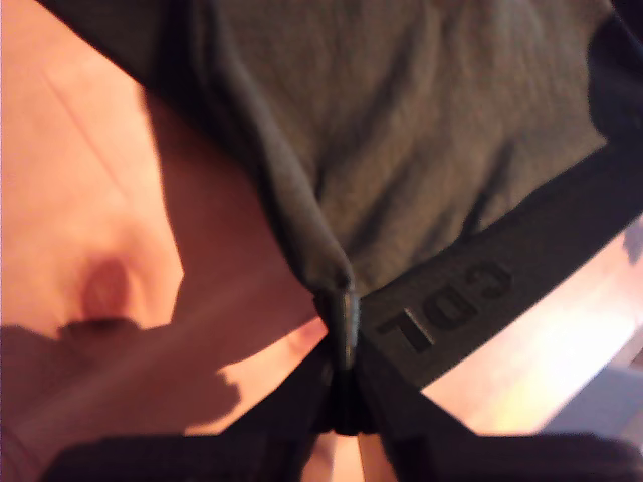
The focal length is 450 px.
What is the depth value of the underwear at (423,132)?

20.5 cm

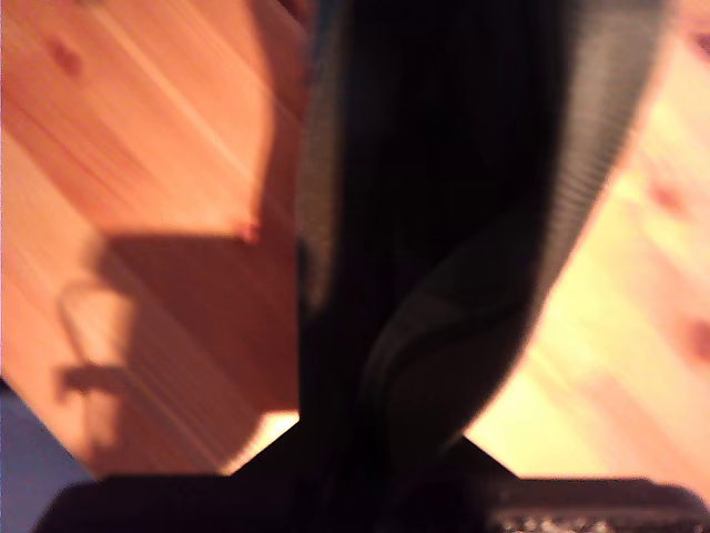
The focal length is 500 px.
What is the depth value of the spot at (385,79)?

29.1 cm

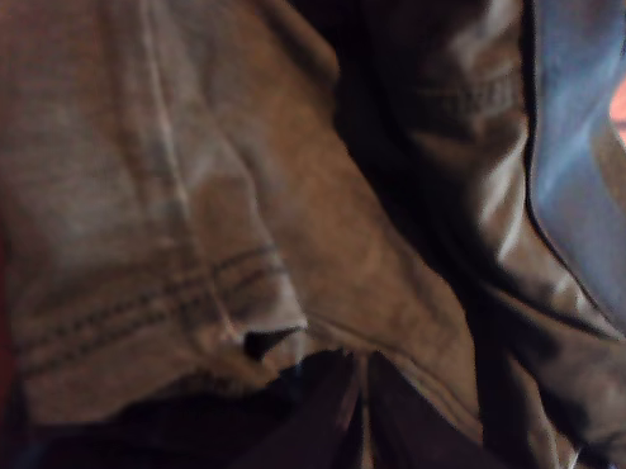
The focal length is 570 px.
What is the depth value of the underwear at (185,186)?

10.2 cm

